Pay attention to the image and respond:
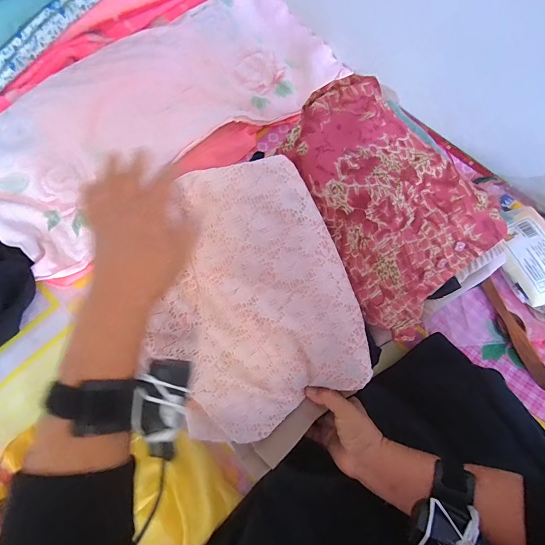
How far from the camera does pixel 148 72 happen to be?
588 millimetres

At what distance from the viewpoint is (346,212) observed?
39.2 cm

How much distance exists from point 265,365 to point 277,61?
58.1 cm

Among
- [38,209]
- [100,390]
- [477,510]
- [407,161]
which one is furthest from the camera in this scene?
[38,209]

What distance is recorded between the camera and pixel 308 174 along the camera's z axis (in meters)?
0.40

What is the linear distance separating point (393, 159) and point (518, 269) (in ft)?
0.93

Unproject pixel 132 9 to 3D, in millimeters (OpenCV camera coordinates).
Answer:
(-258, -484, 617)

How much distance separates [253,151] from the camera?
1.991 feet

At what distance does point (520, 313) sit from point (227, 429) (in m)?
0.49

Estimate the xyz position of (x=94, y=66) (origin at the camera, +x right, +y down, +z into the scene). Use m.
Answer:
(-0.304, -0.351, 0.573)

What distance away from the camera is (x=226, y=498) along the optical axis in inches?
17.13

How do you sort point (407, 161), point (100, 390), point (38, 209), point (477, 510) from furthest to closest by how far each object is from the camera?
point (38, 209), point (407, 161), point (477, 510), point (100, 390)

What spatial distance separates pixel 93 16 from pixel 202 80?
0.735 feet

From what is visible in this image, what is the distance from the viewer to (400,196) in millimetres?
387

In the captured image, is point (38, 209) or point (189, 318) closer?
point (189, 318)

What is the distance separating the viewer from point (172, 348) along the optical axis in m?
0.36

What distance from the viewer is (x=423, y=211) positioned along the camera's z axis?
0.39 meters

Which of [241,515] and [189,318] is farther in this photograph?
[241,515]

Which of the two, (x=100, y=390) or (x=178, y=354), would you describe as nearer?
(x=100, y=390)

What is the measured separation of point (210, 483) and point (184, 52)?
70.9 cm

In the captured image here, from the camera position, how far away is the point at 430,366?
44.7 cm

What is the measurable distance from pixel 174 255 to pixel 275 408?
0.20 meters

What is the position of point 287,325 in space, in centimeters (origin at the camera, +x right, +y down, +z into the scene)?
(1.6, 5.8, 36.2)
